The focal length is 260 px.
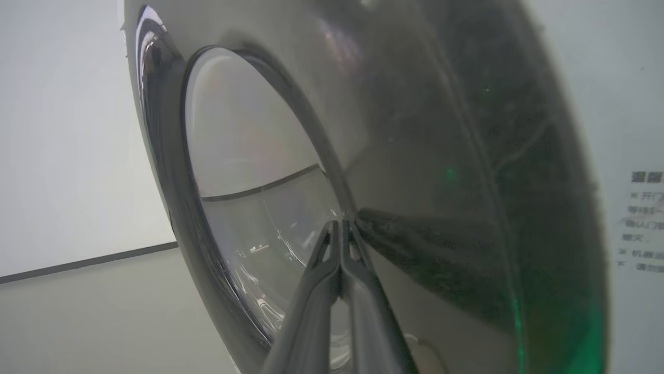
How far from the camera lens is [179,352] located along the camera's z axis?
27.13 inches

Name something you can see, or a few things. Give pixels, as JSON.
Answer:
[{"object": "door", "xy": [415, 155]}]

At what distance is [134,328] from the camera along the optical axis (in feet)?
2.580
